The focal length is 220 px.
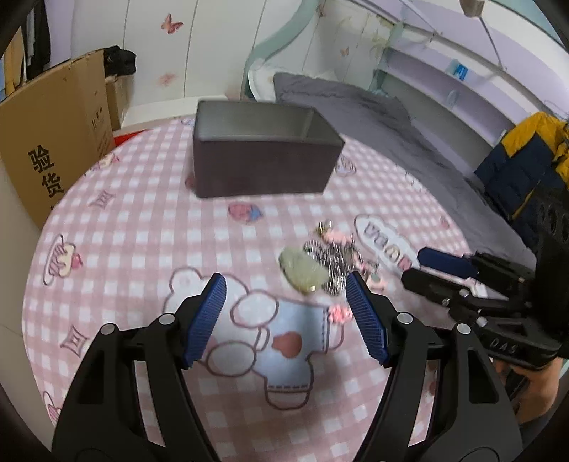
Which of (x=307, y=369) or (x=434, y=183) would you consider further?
(x=434, y=183)

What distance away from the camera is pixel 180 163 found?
0.746 feet

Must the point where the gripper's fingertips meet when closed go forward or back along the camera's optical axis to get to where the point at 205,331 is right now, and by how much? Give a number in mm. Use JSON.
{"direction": "back", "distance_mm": 50}

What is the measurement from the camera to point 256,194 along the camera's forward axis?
8.60 inches

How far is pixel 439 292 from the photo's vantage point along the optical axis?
0.111m

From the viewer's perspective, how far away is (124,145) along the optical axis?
22.8 cm

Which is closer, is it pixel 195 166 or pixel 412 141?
pixel 195 166

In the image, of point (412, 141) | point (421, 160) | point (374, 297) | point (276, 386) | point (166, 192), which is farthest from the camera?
point (412, 141)

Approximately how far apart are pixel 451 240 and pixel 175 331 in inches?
13.46

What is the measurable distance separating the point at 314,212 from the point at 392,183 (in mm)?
165

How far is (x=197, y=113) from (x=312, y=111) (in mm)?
141

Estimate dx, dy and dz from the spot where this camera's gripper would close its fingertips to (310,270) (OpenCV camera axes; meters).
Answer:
(0.021, 0.007, 0.043)

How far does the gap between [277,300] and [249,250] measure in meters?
0.047

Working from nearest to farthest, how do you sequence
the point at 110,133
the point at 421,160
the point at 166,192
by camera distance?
the point at 166,192, the point at 110,133, the point at 421,160

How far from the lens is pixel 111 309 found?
0.112m

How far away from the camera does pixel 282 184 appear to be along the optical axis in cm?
21.8

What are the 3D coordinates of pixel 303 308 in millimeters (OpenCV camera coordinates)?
(13, 67, 155)

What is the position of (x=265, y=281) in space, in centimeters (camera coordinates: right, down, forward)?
(-1.5, 4.8, 16.3)

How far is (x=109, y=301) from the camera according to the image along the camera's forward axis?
4.53 inches

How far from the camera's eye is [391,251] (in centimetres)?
21.3

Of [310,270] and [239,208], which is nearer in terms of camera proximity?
[310,270]

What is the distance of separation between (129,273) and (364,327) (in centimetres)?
16.4

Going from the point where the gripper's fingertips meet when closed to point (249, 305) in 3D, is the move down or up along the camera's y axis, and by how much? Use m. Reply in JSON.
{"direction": "down", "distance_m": 0.027}

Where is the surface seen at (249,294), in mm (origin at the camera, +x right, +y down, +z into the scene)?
(-27, 55, 153)

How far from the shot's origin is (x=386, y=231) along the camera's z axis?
0.758 ft

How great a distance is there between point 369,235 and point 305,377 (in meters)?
0.155

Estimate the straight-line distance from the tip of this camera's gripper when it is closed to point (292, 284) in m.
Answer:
0.039
